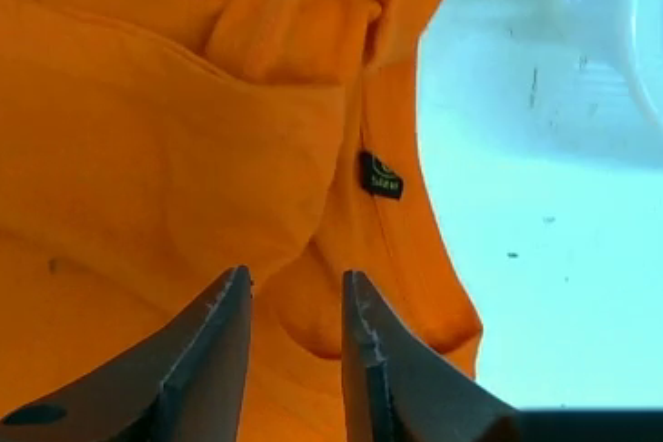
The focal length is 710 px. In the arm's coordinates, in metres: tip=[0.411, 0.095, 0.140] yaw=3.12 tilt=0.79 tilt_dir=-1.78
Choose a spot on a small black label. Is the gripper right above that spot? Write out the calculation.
Small black label: at (382, 180)
Where the gripper would land: (252, 226)
Gap right in the image ≈ 0.052 m
Gap up in the image ≈ 0.013 m
Image right, in the arm's axes = (cos(yaw), sin(yaw)) = (cos(3.12), sin(3.12)) = (-1.000, 0.022)
Image up, in the arm's axes = (-sin(yaw), cos(yaw)) = (-0.022, -1.000)
Move = gap right × image right + gap up × image up = 0.052 × (-1.000, 0.022) + 0.013 × (-0.022, -1.000) = (-0.052, -0.012) m
Goal = tip + move = (0.411, 0.095) + (-0.052, -0.012) = (0.359, 0.083) m
Distance to move = √((-0.052)² + (-0.012)²) = 0.053 m
Lined up (within 0.02 m)? 0.053 ≥ 0.02, so no
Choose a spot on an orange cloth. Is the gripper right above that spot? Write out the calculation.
Orange cloth: at (26, 117)
Where the gripper would land: (252, 226)
Gap right in the image ≈ -0.077 m
Gap up in the image ≈ 0.036 m
Image right, in the arm's axes = (cos(yaw), sin(yaw)) = (cos(3.12), sin(3.12)) = (-1.000, 0.022)
Image up, in the arm's axes = (-sin(yaw), cos(yaw)) = (-0.022, -1.000)
Move = gap right × image right + gap up × image up = -0.077 × (-1.000, 0.022) + 0.036 × (-0.022, -1.000) = (0.076, -0.038) m
Goal = tip + move = (0.411, 0.095) + (0.076, -0.038) = (0.487, 0.057) m
Distance to move = √(0.076² + (-0.038)²) = 0.085 m
Lined up (within 0.02 m)? 0.085 ≥ 0.02, so no
